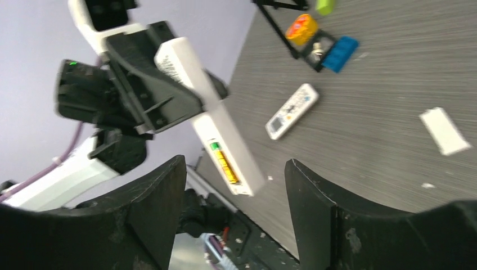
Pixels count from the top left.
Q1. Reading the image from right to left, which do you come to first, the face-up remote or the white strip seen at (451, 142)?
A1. The white strip.

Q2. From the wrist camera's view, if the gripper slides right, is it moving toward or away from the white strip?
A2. Toward.

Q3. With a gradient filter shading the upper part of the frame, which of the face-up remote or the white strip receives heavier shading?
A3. The face-up remote.

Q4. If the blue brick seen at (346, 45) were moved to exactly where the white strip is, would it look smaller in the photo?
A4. No.

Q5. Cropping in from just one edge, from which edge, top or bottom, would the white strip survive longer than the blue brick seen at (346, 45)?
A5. Top.

